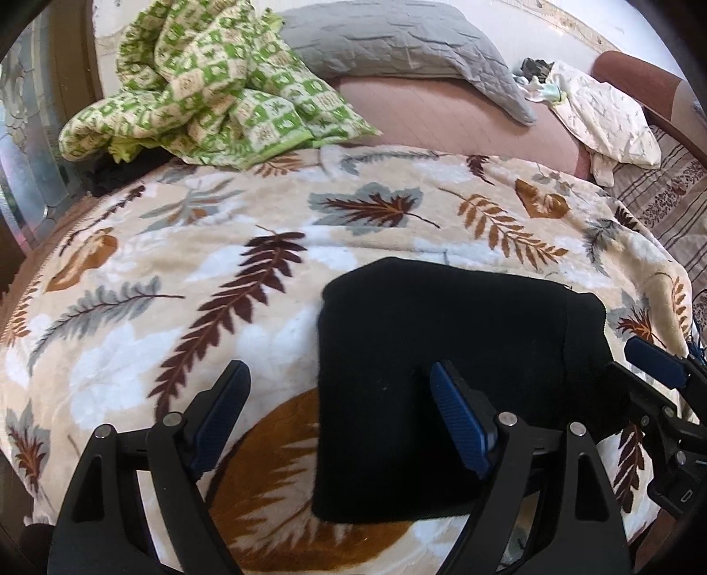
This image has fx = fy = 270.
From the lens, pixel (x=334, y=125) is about 417 mm away.
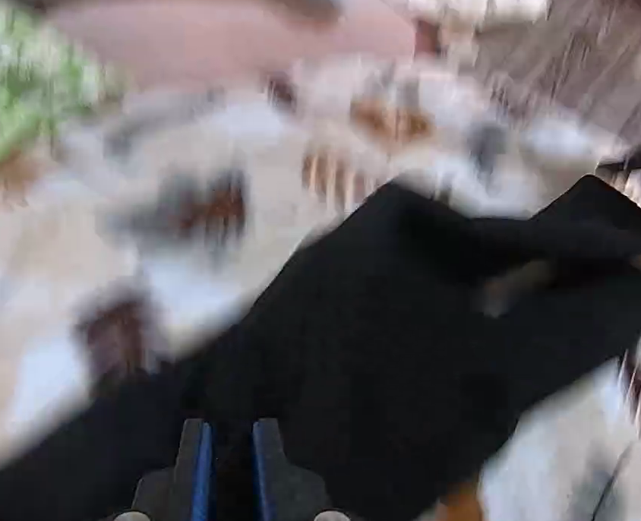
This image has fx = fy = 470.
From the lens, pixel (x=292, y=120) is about 533 mm away.
